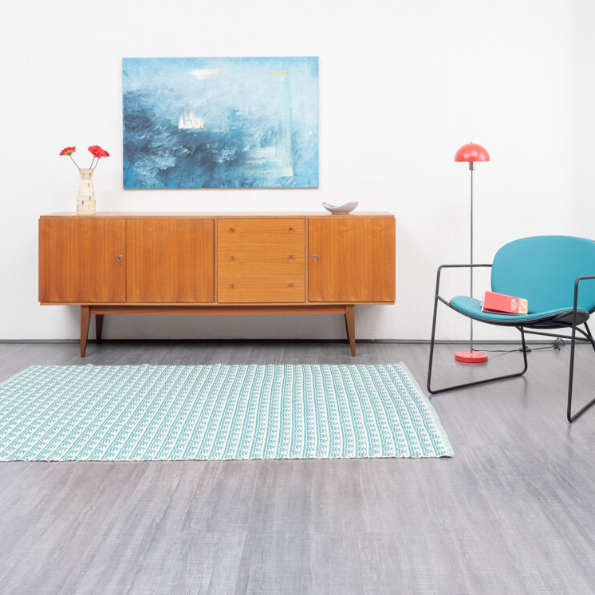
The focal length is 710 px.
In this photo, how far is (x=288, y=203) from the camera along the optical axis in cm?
467

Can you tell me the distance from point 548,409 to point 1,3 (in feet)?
13.5

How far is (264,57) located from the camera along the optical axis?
4.57m

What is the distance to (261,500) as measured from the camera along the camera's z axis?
2186 mm

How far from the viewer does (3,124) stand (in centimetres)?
463

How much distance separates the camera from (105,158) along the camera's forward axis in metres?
4.66

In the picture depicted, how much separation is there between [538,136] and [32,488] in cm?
371

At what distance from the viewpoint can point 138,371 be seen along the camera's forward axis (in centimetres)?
389

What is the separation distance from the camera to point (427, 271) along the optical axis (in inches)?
185

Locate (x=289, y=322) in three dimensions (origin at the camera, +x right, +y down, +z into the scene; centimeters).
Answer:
(-5, 17, 477)

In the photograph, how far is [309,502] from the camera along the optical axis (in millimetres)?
2168

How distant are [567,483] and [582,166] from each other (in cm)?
287

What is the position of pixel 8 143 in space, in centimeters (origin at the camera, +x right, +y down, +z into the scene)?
(-189, -101, 464)

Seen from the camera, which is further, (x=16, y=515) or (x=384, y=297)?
(x=384, y=297)

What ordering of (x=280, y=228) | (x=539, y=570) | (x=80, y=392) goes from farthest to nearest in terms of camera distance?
(x=280, y=228)
(x=80, y=392)
(x=539, y=570)

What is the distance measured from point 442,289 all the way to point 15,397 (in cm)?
273

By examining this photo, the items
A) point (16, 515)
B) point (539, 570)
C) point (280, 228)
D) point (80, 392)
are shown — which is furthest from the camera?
point (280, 228)

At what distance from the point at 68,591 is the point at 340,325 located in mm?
3244

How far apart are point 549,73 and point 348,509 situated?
351cm

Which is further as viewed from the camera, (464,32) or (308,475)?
(464,32)

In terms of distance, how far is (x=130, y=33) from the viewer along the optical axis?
4591mm

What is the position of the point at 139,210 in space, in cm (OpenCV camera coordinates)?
(-104, -58, 469)
